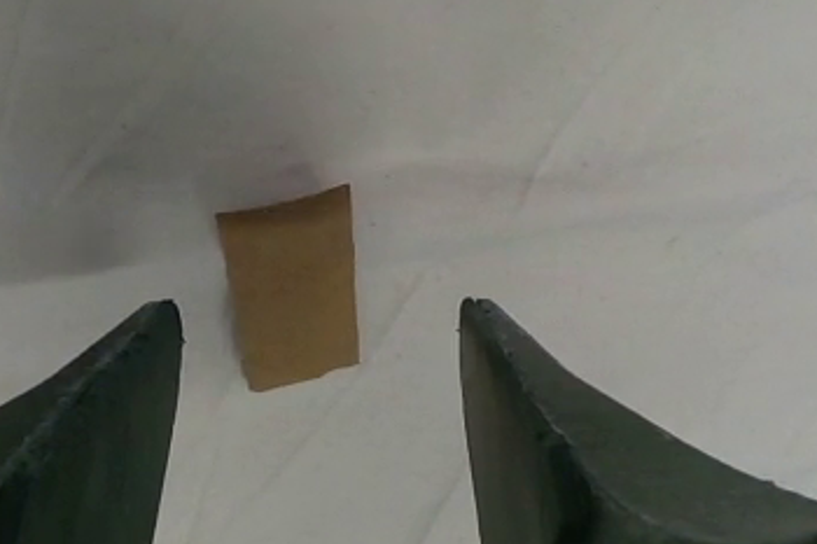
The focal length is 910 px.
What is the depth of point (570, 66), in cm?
17.8
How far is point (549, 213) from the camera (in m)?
0.198
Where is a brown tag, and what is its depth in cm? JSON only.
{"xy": [290, 286], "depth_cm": 18.1}
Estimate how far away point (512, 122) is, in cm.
18.1
